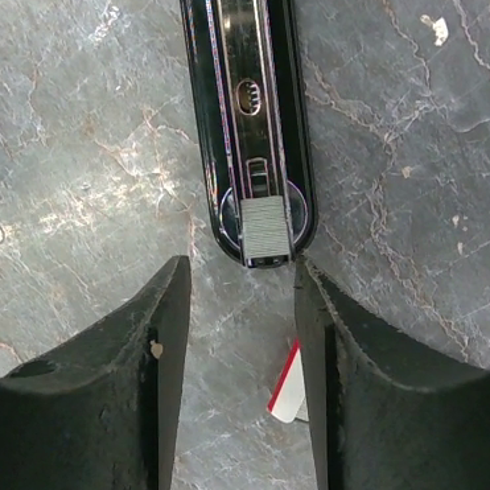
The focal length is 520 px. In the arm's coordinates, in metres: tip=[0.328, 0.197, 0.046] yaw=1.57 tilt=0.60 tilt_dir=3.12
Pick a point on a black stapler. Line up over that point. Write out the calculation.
Black stapler: at (248, 86)
Where the gripper would land: (240, 262)
Offset right in the picture: about 0.003 m
Offset up in the picture: about 0.051 m
Picture right, in the arm's axes = (cos(yaw), sin(yaw)) = (cos(1.57), sin(1.57)) = (0.001, 1.000)
Picture up, in the arm's axes = (-sin(yaw), cos(yaw)) = (-1.000, 0.001)
Move = offset right * picture right + offset up * picture up = 0.003 * (0.001, 1.000) + 0.051 * (-1.000, 0.001) = (-0.051, 0.003) m
Goal = tip + move = (0.328, 0.197) + (-0.051, 0.003) = (0.277, 0.200) m
Distance to move = sqrt((-0.051)^2 + 0.003^2) = 0.051 m
Lined up before the move (within 0.02 m)? 0.051 >= 0.02, so no
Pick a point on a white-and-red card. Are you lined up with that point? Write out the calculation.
White-and-red card: at (284, 383)
Where the gripper would land: (240, 262)
Offset right in the picture: about 0.016 m
Offset up in the picture: about -0.055 m
Picture right, in the arm's axes = (cos(yaw), sin(yaw)) = (cos(1.57), sin(1.57)) = (0.001, 1.000)
Picture up, in the arm's axes = (-sin(yaw), cos(yaw)) = (-1.000, 0.001)
Move = offset right * picture right + offset up * picture up = 0.016 * (0.001, 1.000) + (-0.055) * (-1.000, 0.001) = (0.055, 0.016) m
Goal = tip + move = (0.328, 0.197) + (0.055, 0.016) = (0.383, 0.213) m
Distance to move = sqrt(0.055^2 + 0.016^2) = 0.057 m
Lined up (within 0.02 m)? 0.057 >= 0.02, so no
